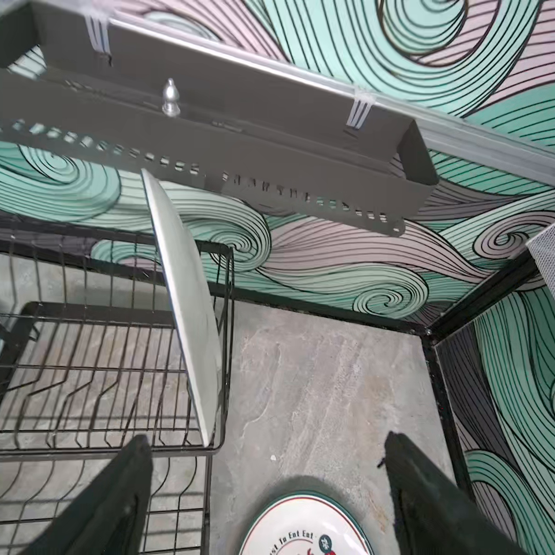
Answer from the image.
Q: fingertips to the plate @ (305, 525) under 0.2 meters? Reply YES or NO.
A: NO
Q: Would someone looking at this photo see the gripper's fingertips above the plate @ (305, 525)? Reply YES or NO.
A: YES
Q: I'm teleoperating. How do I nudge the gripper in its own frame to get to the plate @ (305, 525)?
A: right by 0.058 meters, down by 0.404 meters, forward by 0.185 meters
